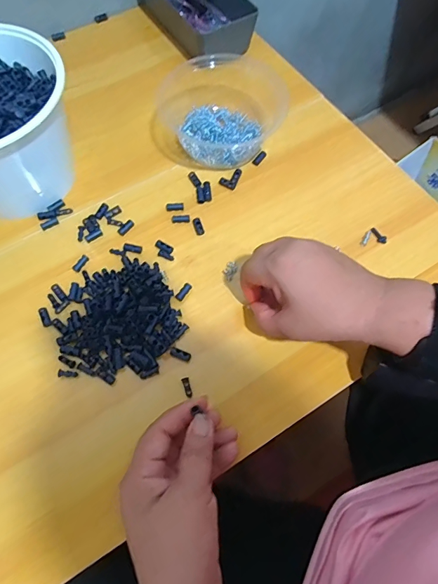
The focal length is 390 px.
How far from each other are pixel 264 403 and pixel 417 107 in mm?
1593

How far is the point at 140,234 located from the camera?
40.7 cm

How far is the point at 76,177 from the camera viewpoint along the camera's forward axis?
436 millimetres

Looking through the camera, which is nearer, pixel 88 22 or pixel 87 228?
pixel 87 228

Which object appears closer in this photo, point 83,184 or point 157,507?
point 157,507

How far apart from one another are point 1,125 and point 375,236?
364 millimetres

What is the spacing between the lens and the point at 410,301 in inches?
10.60

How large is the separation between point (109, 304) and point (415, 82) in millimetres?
1554

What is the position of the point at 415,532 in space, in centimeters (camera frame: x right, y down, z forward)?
(13.4, 16.5, 26.8)

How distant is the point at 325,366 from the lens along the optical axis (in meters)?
0.353

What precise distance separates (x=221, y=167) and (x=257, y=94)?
121 mm

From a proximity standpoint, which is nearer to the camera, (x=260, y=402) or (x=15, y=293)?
(x=260, y=402)

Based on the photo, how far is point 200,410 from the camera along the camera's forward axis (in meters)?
0.291

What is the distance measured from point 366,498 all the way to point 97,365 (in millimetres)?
254

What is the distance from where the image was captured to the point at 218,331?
365 mm

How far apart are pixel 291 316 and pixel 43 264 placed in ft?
0.830

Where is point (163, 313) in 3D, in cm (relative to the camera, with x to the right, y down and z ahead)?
(-5.2, 2.0, 36.4)

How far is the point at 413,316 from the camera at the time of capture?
265mm

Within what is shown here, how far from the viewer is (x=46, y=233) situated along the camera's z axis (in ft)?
1.344

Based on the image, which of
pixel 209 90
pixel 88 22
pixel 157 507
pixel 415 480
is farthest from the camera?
pixel 88 22

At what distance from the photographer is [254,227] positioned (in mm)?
413

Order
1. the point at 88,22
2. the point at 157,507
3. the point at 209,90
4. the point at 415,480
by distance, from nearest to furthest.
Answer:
the point at 157,507 < the point at 415,480 < the point at 209,90 < the point at 88,22

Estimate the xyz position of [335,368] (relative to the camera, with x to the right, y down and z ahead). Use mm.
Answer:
(104, 69, 351)
